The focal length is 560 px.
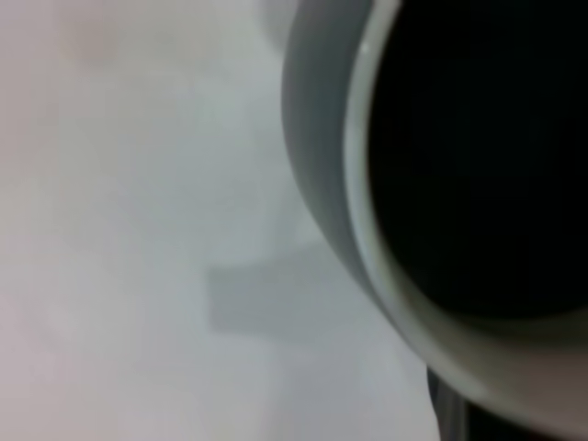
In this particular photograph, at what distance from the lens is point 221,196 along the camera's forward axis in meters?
0.18

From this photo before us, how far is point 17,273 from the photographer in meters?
0.19

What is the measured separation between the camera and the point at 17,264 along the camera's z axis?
0.19m

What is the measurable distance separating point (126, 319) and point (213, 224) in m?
0.05

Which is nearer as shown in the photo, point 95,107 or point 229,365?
point 95,107

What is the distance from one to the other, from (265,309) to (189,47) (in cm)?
8.9

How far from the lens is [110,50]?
0.17 metres

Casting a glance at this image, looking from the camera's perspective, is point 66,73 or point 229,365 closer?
point 66,73

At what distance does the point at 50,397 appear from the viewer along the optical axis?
201 millimetres

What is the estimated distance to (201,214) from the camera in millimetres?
184

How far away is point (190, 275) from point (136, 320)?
25 mm

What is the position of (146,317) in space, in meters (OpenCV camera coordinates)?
(-0.049, 0.032, 0.194)

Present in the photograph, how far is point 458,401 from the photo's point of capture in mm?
99

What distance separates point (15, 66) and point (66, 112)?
0.063ft

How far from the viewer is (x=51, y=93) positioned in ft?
0.56

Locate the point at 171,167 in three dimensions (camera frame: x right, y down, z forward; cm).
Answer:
(-3.8, -1.8, 17.9)

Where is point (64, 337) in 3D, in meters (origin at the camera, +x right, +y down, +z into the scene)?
(-0.077, 0.039, 0.195)

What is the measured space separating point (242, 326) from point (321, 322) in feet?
0.09

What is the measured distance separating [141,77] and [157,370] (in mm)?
101

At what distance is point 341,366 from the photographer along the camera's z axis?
202 mm
